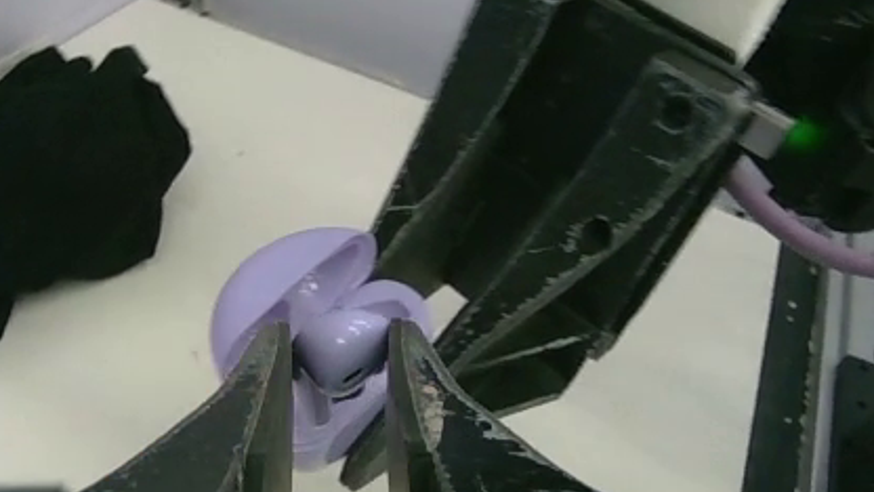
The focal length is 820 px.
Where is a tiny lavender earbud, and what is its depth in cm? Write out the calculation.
Pixel: (343, 343)
Edges: (310, 375), (379, 313)
Span in pixels = √((379 - 310)² + (375 - 313)²) = 93 px
Real span ≈ 1.6 cm
Depth = focal length × real span / span in pixels = 820 × 1.6 / 93 = 14.1 cm
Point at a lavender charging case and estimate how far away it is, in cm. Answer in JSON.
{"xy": [309, 274], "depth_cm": 17.9}
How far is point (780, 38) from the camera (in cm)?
26.6
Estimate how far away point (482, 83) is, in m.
0.20
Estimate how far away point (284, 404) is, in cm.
10.4
